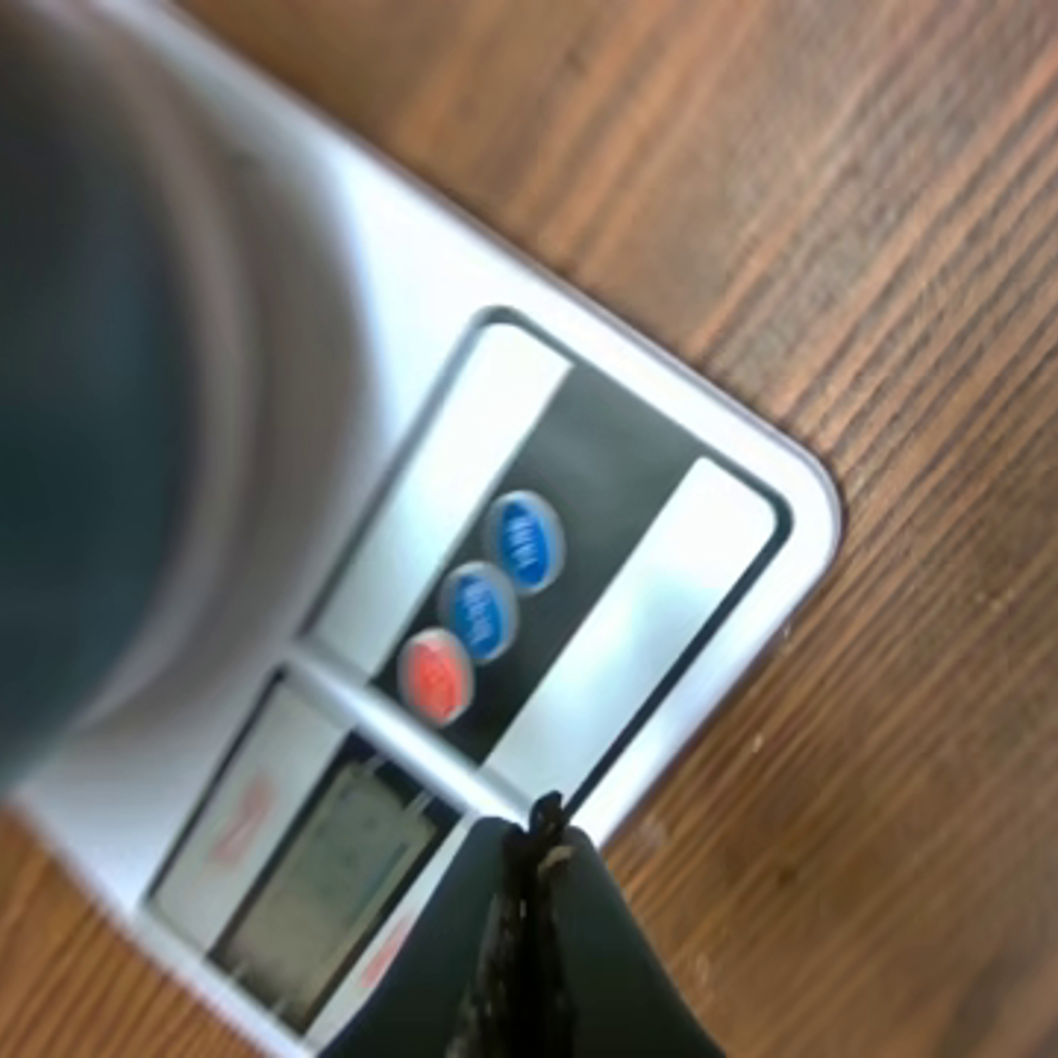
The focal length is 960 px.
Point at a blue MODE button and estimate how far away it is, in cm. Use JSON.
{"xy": [521, 518], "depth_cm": 14.8}
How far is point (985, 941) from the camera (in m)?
0.147
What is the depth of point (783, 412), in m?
0.149
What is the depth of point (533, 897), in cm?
8.2
